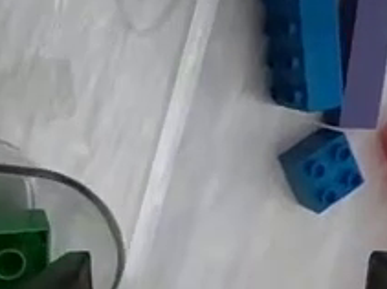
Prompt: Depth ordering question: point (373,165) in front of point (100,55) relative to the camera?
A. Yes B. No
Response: B. No

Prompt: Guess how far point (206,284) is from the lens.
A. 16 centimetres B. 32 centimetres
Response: B. 32 centimetres

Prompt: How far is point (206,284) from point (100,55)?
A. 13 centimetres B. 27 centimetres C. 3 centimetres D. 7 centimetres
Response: A. 13 centimetres

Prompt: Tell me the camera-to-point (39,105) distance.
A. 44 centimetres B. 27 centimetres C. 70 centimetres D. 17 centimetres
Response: B. 27 centimetres

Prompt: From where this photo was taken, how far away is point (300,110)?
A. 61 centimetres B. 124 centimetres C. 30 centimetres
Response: C. 30 centimetres

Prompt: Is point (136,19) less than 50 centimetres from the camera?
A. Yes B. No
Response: A. Yes

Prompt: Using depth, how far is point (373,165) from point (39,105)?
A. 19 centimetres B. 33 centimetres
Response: A. 19 centimetres

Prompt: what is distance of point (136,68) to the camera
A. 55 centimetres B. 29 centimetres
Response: B. 29 centimetres

